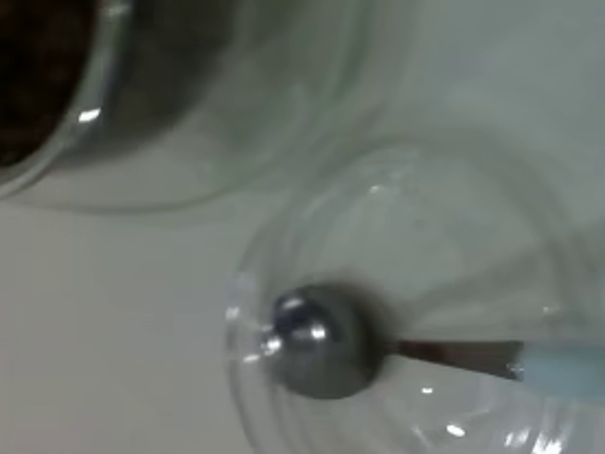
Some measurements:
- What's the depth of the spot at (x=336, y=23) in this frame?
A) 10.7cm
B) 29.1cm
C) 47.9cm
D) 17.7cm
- B) 29.1cm
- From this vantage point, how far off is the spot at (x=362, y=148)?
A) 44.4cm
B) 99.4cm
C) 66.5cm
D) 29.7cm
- D) 29.7cm
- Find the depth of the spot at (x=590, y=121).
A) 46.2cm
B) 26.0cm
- B) 26.0cm
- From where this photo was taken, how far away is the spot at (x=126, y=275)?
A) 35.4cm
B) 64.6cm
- A) 35.4cm
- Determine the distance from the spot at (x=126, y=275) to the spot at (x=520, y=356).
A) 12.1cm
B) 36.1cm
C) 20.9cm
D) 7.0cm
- A) 12.1cm
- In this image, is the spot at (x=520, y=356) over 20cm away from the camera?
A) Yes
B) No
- A) Yes
